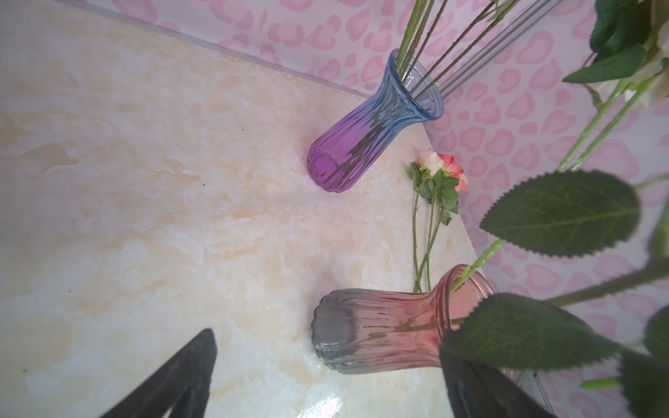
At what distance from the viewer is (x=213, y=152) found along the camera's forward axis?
0.354 m

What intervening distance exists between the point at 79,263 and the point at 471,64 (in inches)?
36.61

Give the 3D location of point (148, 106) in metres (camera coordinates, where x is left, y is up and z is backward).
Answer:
(0.246, 0.133, -0.325)

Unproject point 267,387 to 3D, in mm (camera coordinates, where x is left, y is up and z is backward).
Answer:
(70, -204, -286)

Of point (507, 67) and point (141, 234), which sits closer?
point (141, 234)

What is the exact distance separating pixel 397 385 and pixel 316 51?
0.634 m

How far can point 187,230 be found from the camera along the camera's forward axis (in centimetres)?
29.9

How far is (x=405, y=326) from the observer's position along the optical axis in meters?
0.230

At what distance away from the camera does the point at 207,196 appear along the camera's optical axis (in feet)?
1.070

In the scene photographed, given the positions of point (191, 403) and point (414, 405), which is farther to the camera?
point (414, 405)

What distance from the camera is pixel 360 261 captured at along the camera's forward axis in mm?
436

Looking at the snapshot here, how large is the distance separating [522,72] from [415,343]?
75.3 cm

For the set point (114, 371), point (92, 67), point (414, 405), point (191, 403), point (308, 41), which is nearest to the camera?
point (191, 403)

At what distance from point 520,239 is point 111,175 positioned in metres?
0.378

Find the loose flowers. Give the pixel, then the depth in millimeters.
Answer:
(440,170), 665 millimeters

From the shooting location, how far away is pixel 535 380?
2.025ft

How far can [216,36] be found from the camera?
1.434 ft

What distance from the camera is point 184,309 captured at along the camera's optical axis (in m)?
0.268
